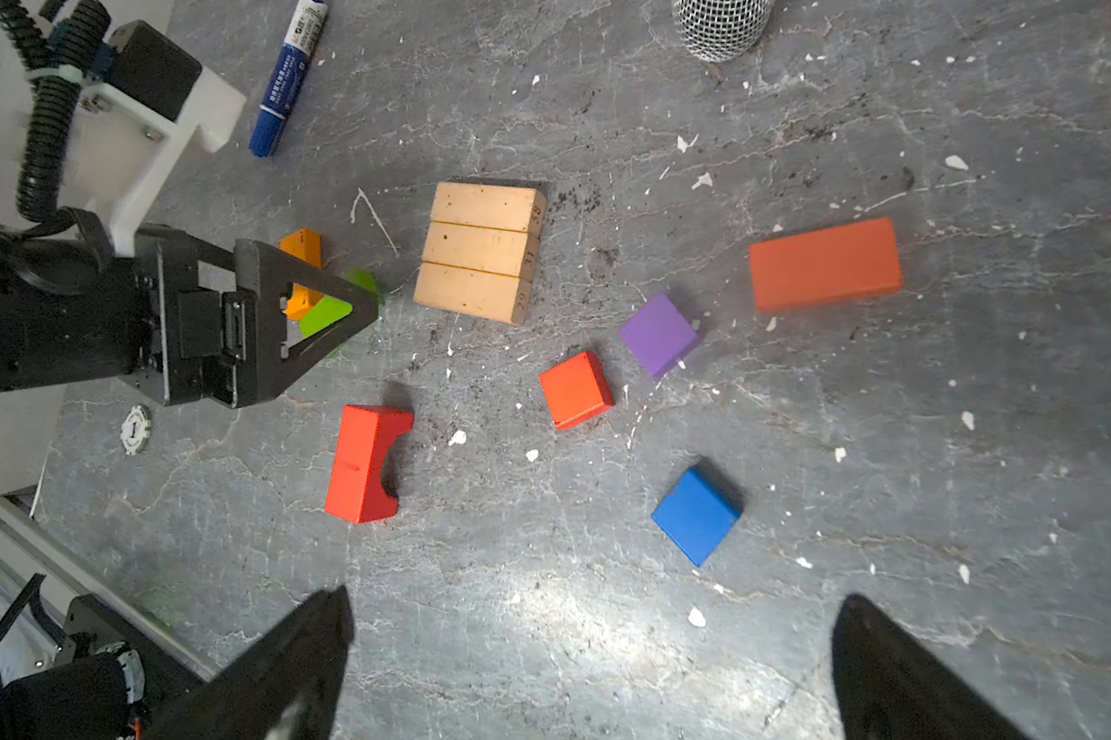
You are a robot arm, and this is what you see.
Seen from the camera, is the motion left or right when the hand shifts sideways from where the purple cube seen at (658, 334) is to where the orange block seen at (828, 265) is?
Right
Split the photo with one vertical cut so the orange block seen at (828, 265) and the purple cube seen at (658, 334) land in different parts: is the orange block seen at (828, 265) in the right or left part?
Right
